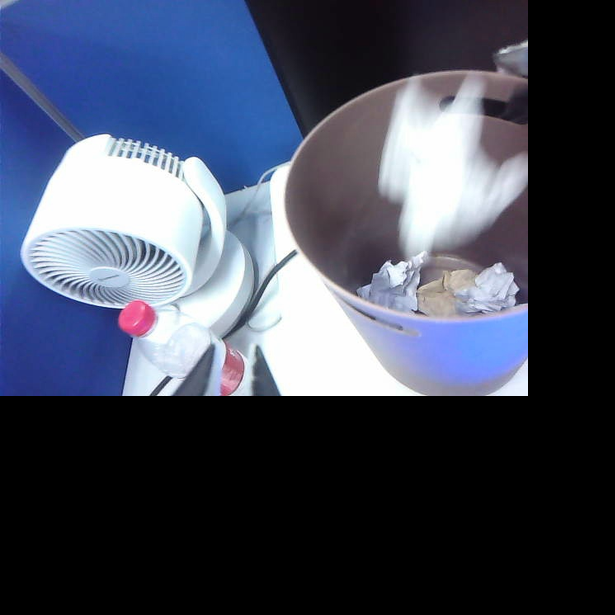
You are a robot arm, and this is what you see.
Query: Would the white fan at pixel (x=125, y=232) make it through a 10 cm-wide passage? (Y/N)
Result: N
